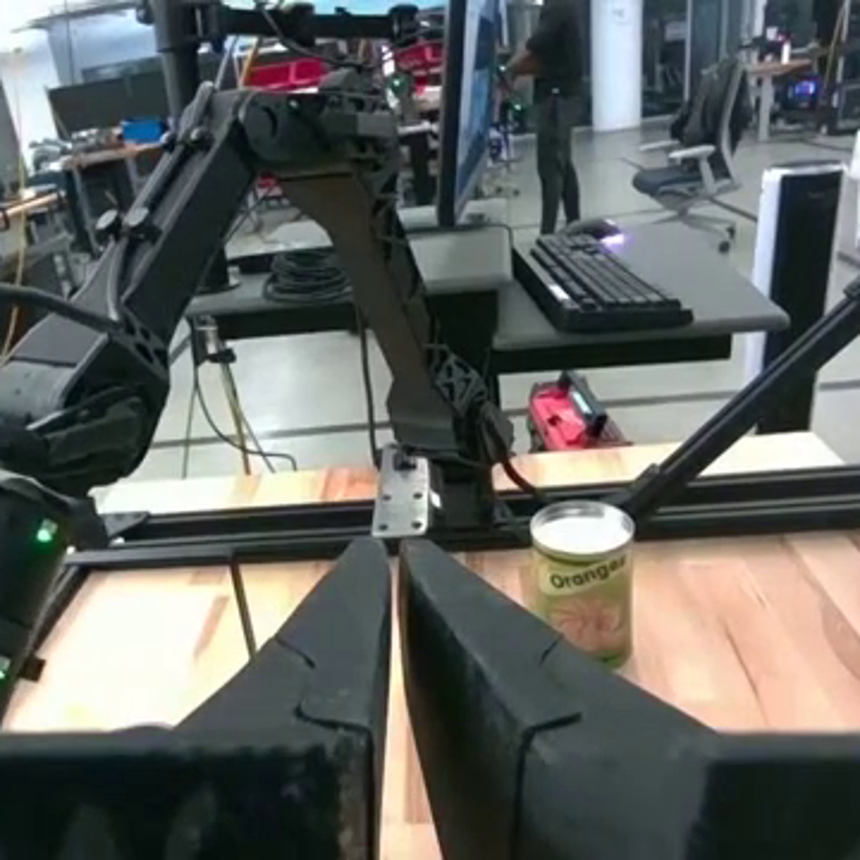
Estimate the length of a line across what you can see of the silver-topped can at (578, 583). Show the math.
True size ~ 7.0 cm
Opposite edges: (524, 582), (631, 584)
Apparent size = sqrt((631 - 524)**2 + (584 - 582)**2) = 107 px
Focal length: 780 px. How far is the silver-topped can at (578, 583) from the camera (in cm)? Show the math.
Distance = focal length * true size / apparent size = 780 * 7.0 / 107 = 51.0 cm
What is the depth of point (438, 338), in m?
0.592
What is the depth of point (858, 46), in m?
4.731
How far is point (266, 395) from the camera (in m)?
3.372
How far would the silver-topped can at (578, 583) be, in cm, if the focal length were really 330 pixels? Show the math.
Distance = focal length * true size / apparent size = 330 * 7.0 / 107 = 21.6 cm
